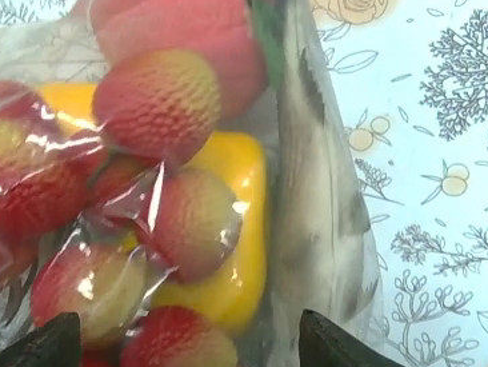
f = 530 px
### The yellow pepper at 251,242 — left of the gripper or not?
no

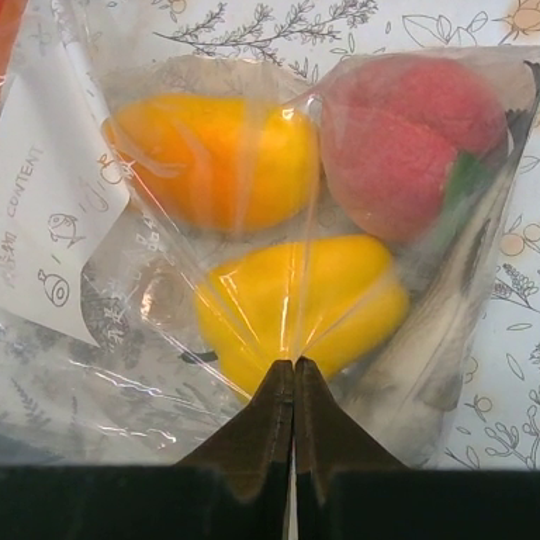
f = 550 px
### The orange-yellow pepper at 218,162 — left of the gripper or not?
yes

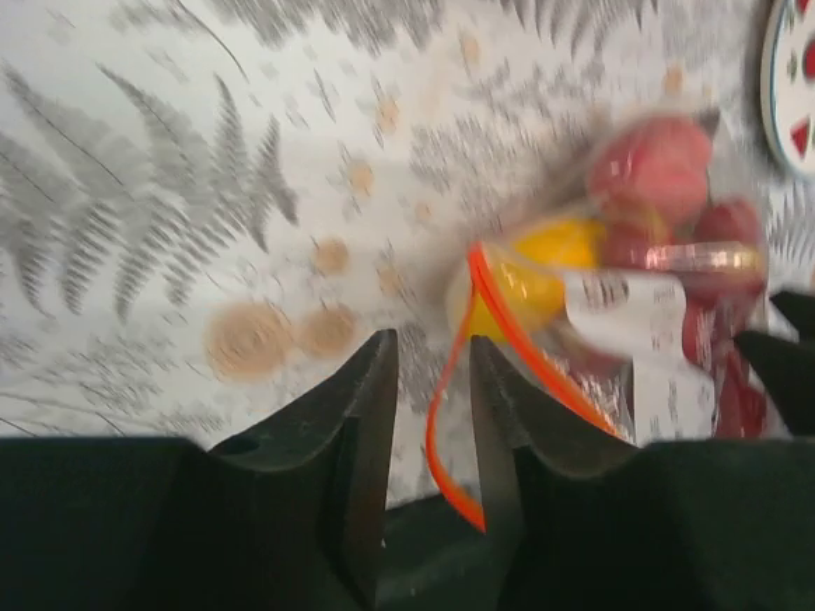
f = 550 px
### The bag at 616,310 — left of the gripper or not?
no

